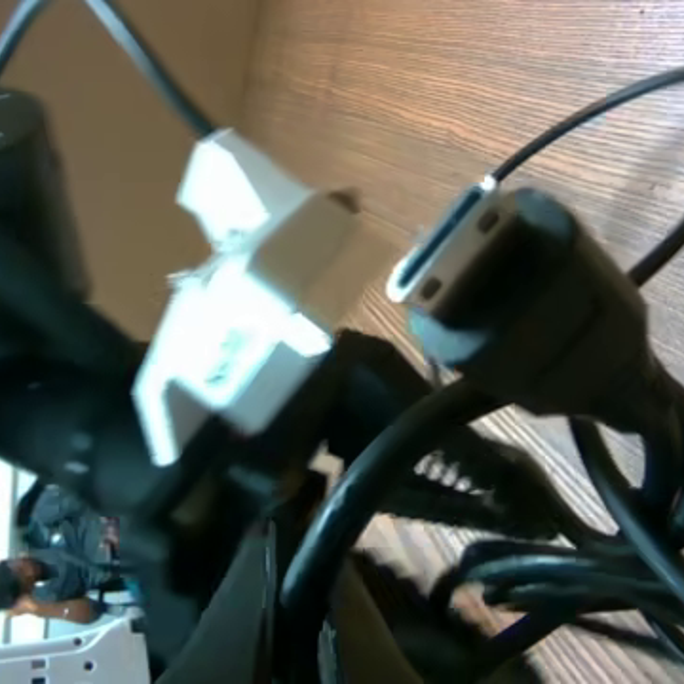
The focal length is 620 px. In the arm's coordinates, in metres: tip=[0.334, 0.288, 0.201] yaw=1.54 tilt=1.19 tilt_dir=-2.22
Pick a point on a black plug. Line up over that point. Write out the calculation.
Black plug: at (502, 257)
Where the gripper would land: right of the image
Gap right in the image ≈ 0.017 m (as if seen from straight overhead; perspective puts the point's pixel left of the landing spot)
Gap up in the image ≈ 0.049 m
Image right, in the arm's axes = (cos(yaw), sin(yaw)) = (cos(1.54), sin(1.54)) = (0.031, 1.000)
Image up, in the arm's axes = (-sin(yaw), cos(yaw)) = (-1.000, 0.031)
Move = gap right × image right + gap up × image up = 0.017 × (0.031, 1.000) + 0.049 × (-1.000, 0.031) = (-0.048, 0.019) m
Target = tip + move = (0.334, 0.288) + (-0.048, 0.019) = (0.286, 0.307) m
Distance to move = √((-0.048)² + 0.019²) = 0.052 m
Lined up before the move (within 0.02 m)? 0.052 ≥ 0.02, so no
